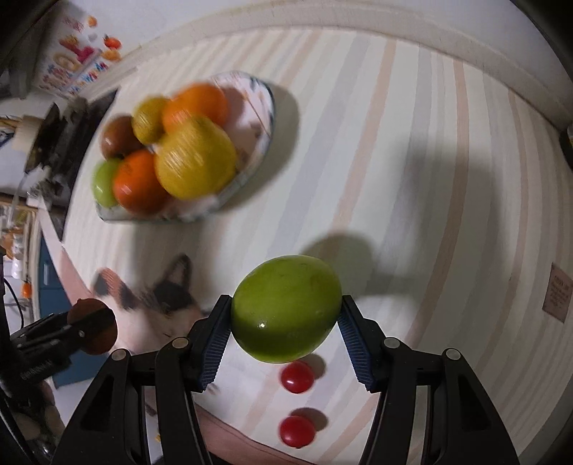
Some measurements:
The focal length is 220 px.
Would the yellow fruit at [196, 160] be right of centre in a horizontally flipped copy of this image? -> Yes.
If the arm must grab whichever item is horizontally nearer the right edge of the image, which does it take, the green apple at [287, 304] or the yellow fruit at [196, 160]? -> The green apple.
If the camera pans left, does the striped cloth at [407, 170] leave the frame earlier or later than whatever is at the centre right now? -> Earlier.
